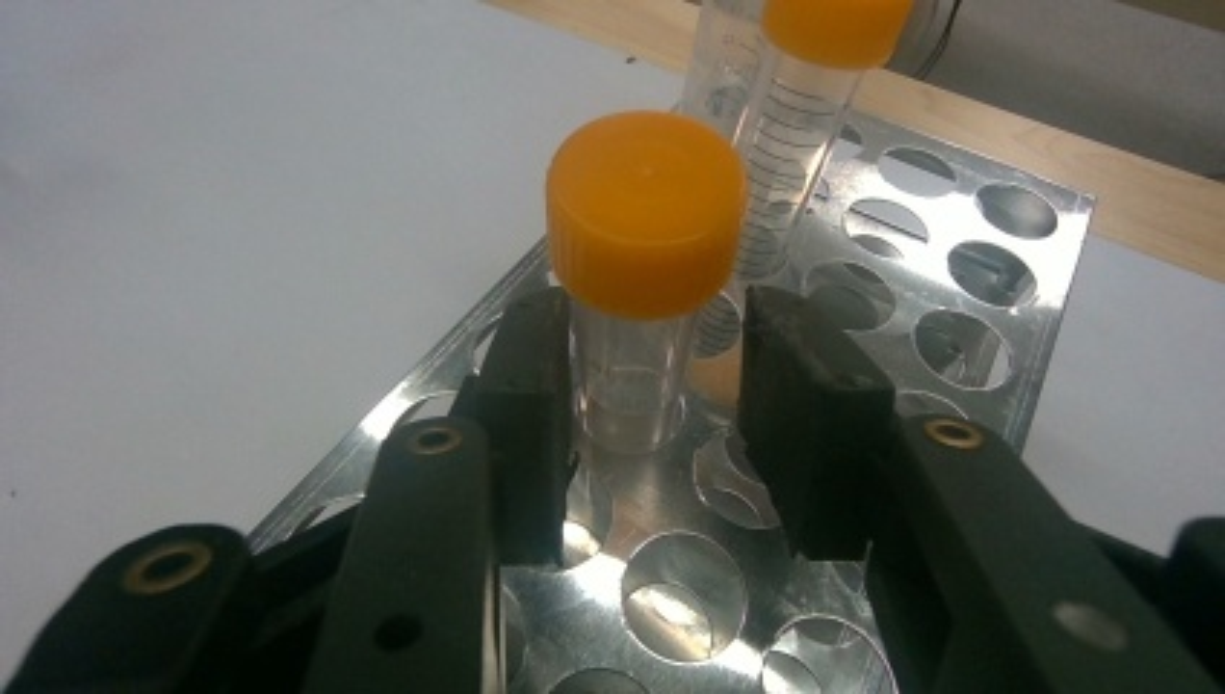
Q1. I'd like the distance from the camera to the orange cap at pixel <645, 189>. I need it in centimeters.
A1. Its depth is about 6.0 cm.

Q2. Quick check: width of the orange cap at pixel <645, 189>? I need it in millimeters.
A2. The orange cap at pixel <645, 189>: about 19 mm.

